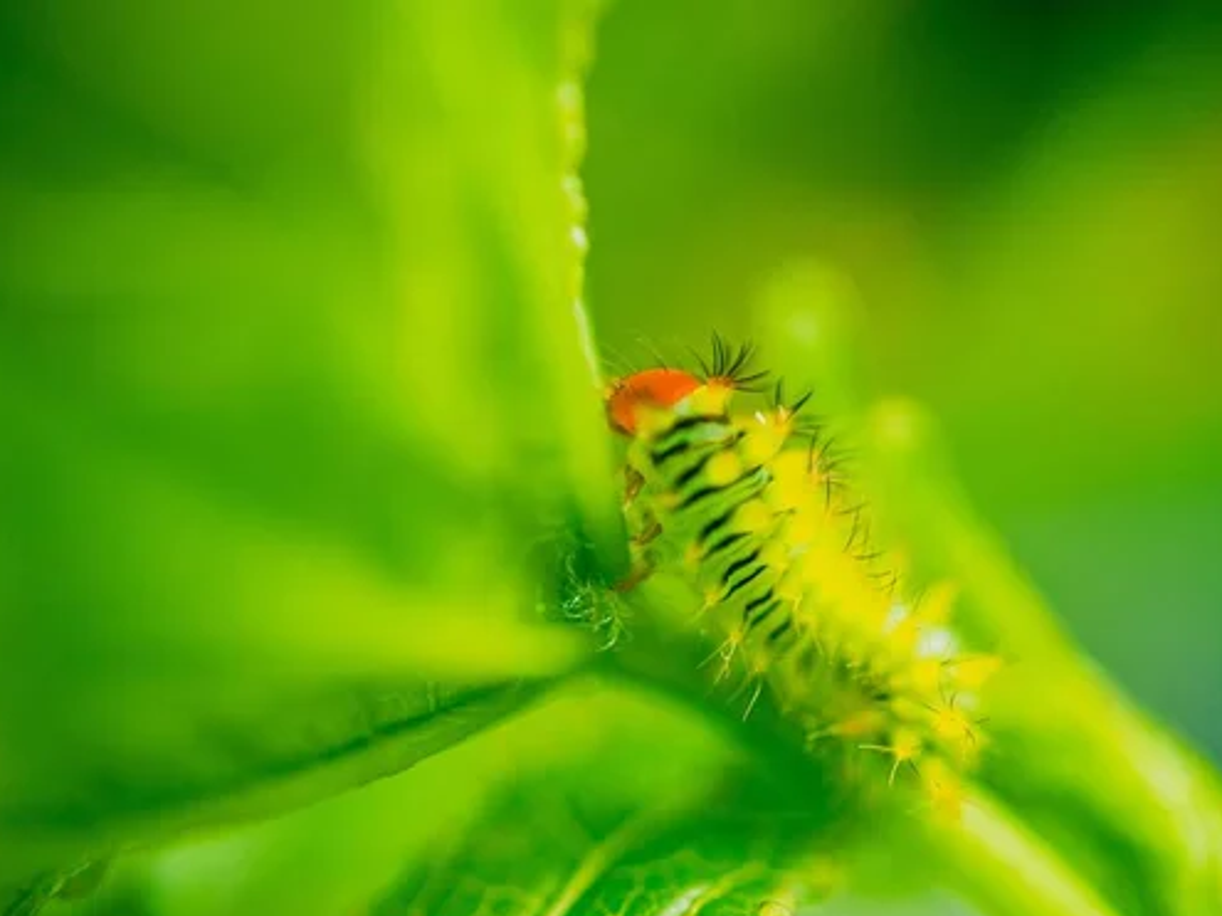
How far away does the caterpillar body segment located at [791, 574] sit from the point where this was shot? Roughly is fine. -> around 5 inches
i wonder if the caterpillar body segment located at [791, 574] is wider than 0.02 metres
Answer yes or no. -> no
